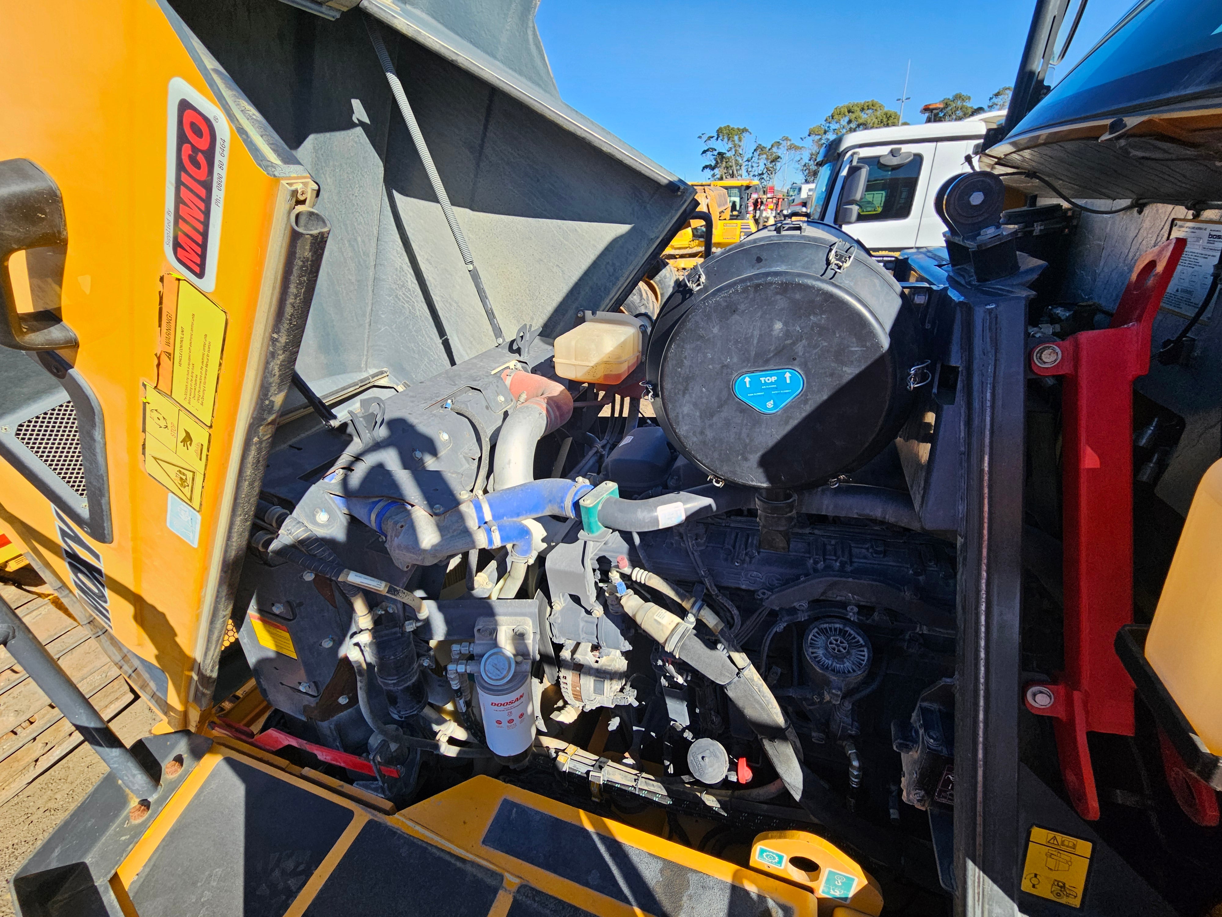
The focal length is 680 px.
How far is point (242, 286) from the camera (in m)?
0.83
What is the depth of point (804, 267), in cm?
86.3
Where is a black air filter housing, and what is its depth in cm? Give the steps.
Position in the image: (784, 360)
Opposite edges: (674, 443), (891, 277)
Apparent span = √((891 − 674)² + (443 − 277)²) = 273 px
Real span ≈ 35.5 cm
Depth = focal length × real span / apparent span = 680 × 35.5 / 273 = 88.4 cm
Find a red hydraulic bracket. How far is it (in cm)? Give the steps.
Position in the image: (1099, 517)
Opposite edges: (1074, 806), (1148, 253)
Apparent span = √((1148 − 1074)² + (806 − 253)²) = 558 px
Real span ≈ 62.5 cm
Depth = focal length × real span / apparent span = 680 × 62.5 / 558 = 76.2 cm
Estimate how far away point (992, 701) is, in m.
0.80
